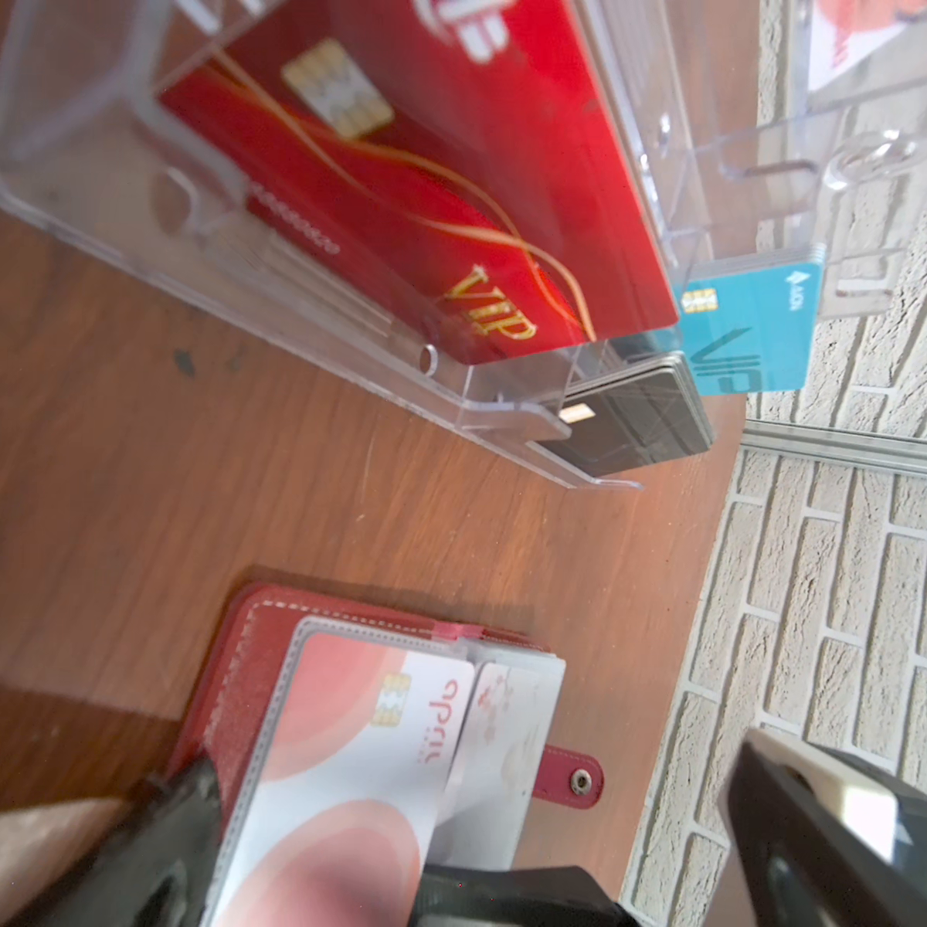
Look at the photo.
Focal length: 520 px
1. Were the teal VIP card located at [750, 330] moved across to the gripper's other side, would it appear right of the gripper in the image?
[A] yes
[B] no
[B]
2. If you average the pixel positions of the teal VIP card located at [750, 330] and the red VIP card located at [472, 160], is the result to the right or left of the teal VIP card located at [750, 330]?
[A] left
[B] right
[A]
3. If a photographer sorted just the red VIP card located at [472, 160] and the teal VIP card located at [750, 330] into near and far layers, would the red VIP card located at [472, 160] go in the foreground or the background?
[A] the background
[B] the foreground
[B]
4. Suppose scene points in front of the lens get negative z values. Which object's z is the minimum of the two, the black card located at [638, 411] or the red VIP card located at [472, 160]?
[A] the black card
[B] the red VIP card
[A]
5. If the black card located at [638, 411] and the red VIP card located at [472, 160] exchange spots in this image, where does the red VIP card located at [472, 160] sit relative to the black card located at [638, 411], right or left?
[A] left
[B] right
[B]
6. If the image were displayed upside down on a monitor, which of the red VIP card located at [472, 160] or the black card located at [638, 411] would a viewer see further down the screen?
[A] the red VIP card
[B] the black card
[A]
